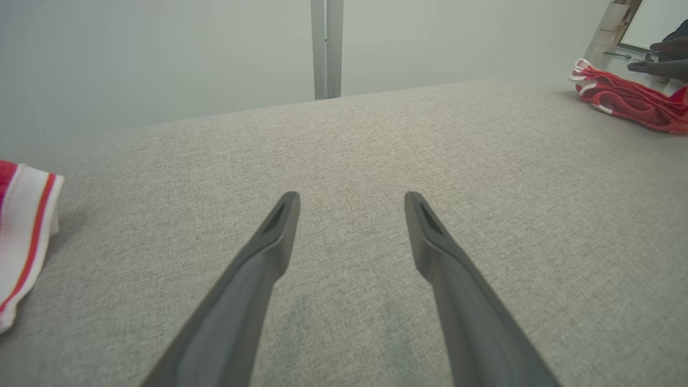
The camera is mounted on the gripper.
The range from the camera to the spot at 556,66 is 1001 mm.
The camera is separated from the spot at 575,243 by 174 mm.
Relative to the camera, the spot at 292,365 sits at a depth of 116 mm.
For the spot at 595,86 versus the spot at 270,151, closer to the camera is the spot at 270,151.
